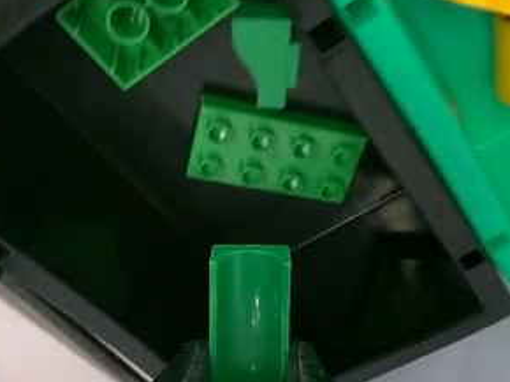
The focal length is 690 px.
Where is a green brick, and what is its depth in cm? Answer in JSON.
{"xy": [245, 303], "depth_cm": 13.7}
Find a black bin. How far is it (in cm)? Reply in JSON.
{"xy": [32, 185], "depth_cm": 22.1}
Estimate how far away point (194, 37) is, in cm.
21.5
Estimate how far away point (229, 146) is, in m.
0.26
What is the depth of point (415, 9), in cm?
23.6
